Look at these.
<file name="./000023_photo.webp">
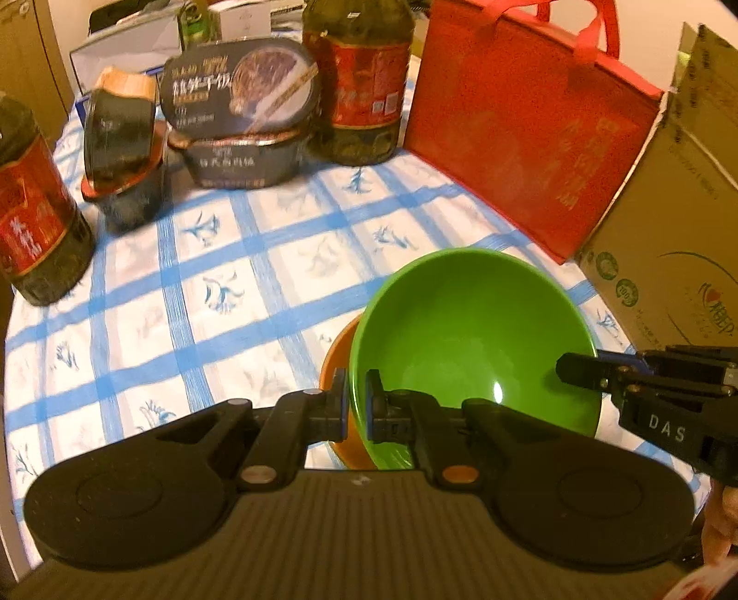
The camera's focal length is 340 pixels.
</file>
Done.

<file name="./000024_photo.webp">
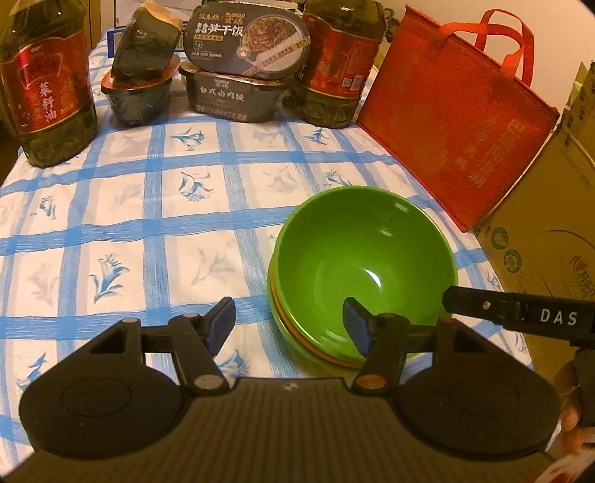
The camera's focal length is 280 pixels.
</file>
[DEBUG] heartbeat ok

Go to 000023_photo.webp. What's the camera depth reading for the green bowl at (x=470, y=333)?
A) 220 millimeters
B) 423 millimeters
A
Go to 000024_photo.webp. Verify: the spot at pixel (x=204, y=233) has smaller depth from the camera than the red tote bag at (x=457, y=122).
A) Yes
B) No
A
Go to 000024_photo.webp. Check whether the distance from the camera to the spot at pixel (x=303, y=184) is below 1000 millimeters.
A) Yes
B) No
A
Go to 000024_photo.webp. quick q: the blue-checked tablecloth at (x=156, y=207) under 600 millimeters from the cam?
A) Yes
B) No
A
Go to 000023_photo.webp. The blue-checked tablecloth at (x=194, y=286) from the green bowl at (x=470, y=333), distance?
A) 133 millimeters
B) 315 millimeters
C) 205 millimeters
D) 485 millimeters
B
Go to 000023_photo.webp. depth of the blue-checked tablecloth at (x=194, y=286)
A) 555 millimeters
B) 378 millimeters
B
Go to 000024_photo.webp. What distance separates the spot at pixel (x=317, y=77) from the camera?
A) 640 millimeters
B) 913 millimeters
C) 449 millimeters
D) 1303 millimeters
C
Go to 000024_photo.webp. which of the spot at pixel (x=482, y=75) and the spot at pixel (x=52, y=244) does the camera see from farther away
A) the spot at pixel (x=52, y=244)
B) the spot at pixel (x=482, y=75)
B
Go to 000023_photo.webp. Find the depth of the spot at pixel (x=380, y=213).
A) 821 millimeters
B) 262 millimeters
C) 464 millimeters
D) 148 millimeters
C
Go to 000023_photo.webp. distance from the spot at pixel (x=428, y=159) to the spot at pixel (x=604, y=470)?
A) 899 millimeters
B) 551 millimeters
B
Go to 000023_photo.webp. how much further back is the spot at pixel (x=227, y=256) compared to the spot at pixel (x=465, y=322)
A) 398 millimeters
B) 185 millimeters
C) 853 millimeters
B
